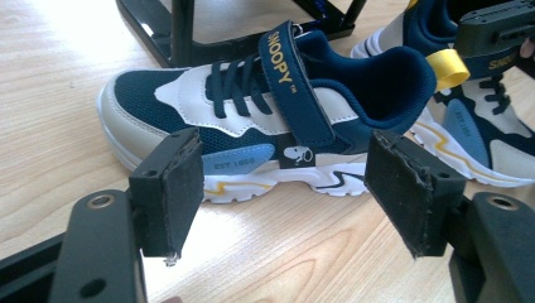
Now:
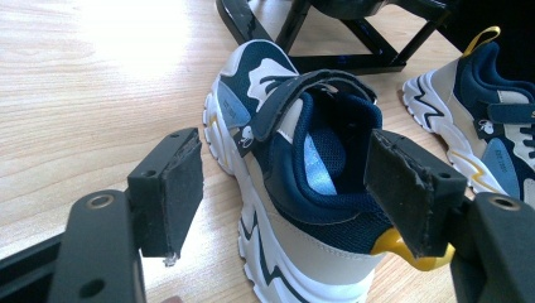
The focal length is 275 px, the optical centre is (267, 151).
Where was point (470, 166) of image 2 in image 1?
[432, 134]
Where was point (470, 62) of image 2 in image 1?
[415, 14]
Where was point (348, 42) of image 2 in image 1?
[286, 11]
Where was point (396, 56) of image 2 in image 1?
[343, 18]
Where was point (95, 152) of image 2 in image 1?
out of view
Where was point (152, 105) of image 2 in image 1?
[17, 141]
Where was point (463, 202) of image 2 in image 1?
on the gripper
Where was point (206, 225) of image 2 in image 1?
hidden
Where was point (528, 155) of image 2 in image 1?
[491, 113]
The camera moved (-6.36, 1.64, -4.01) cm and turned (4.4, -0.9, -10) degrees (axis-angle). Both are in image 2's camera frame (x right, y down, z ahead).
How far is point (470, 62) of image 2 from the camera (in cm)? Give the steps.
Match in image 1: (415, 14)
Lens distortion: small
Corrected for the turn = (415, 14) rotated by (-4.4, 0.9, 10) degrees = (435, 65)
Parallax in x = 435 - 470 = -35 px
Pixels from centre = 435 - 267 = 168 px
Depth = (focal length * move right - pixels from centre * move ahead) / parallax = (275 * (-6.36) - 168 * (-4.01)) / (-35) = (-1749 - (-673.68)) / (-35) = -1075.32 / (-35) = 30.7 cm
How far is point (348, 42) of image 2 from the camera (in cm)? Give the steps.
Match in image 1: (286, 11)
Lens distortion: small
Corrected for the turn = (286, 11) rotated by (-4.4, 0.9, 10) degrees = (311, 42)
Parallax in x = 311 - 348 = -37 px
Pixels from centre = 311 - 267 = 44 px
Depth = (focal length * move right - pixels from centre * move ahead) / parallax = (275 * (-6.36) - 44 * (-4.01)) / (-37) = (-1749 - (-176.44)) / (-37) = -1572.56 / (-37) = 42.5 cm
